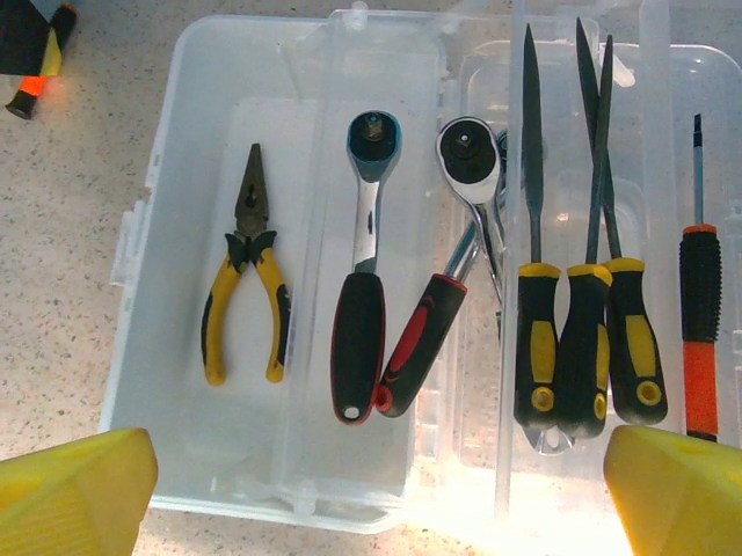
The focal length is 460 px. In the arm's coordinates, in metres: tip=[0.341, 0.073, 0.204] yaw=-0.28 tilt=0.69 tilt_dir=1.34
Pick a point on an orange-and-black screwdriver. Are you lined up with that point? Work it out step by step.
Orange-and-black screwdriver: at (699, 246)
Where the gripper would land if lowered vertically: (389, 419)
Error right in the image: about 0.122 m
Error up in the image: about 0.065 m
Image right, in the arm's axes = (cos(yaw), sin(yaw)) = (cos(-0.28), sin(-0.28)) = (0.961, -0.276)
Image up, in the arm's axes = (-sin(yaw), cos(yaw)) = (0.276, 0.961)
Move = error right * image right + error up * image up = 0.122 * (0.961, -0.276) + 0.065 * (0.276, 0.961) = (0.135, 0.029) m
Goal = tip + move = (0.341, 0.073) + (0.135, 0.029) = (0.476, 0.102) m
Length of the move = sqrt(0.135^2 + 0.029^2) = 0.138 m
Lined up (within 0.02 m)? 0.138 >= 0.02, so no
